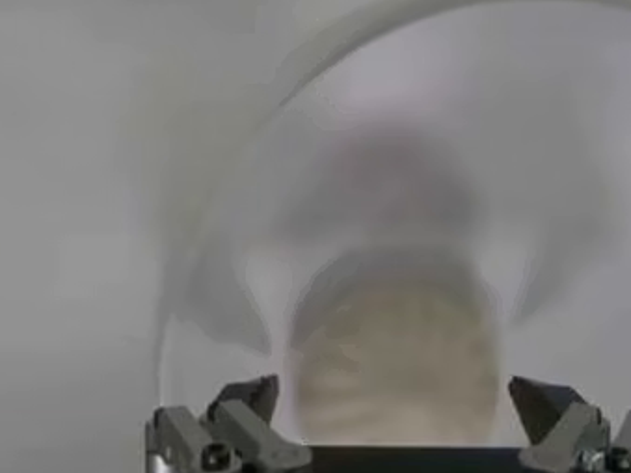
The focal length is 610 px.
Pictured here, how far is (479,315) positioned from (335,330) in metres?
0.063

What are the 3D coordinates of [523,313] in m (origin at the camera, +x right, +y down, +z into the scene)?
(0.090, 0.033, 0.256)

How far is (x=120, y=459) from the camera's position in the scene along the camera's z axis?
0.256 metres

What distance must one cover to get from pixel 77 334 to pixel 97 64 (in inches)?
4.46

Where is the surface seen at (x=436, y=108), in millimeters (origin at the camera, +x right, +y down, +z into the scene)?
(51, -53, 251)

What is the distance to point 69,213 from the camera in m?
0.262

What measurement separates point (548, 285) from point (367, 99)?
111 millimetres

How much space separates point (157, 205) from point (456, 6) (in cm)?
15.6

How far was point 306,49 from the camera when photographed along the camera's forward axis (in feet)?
0.871

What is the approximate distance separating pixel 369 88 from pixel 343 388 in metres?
0.120

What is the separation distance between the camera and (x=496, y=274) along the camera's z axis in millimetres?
256

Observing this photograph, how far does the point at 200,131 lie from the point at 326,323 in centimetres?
9.7

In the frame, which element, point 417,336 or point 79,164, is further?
point 79,164

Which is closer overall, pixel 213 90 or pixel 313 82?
pixel 313 82

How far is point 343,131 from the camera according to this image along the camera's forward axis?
24.6cm

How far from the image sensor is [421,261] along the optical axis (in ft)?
0.839

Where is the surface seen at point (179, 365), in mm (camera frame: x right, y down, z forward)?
(-51, 49, 237)

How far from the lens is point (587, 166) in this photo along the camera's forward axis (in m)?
0.256

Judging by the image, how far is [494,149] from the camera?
0.256m

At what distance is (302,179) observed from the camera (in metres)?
0.246
